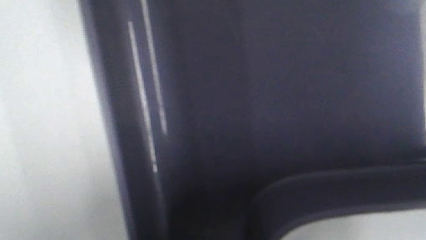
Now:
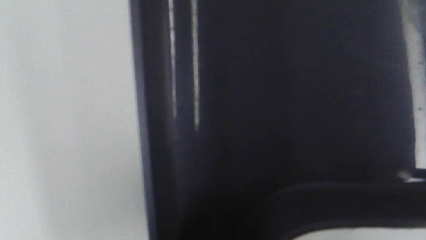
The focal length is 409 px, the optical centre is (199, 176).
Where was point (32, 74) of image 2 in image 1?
out of view
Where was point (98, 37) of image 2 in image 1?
out of view
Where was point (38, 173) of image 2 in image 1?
out of view
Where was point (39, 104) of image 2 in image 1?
out of view
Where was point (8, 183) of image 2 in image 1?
out of view
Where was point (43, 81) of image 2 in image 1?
out of view
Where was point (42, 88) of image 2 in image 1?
out of view
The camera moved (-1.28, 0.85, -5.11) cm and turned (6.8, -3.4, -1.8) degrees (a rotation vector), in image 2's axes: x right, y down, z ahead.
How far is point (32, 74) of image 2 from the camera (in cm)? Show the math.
In image 1: out of view, so can't triangulate
Estimated depth ≈ 17.3 cm
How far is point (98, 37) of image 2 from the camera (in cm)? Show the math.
In image 1: out of view, so can't triangulate
Estimated depth ≈ 16.8 cm
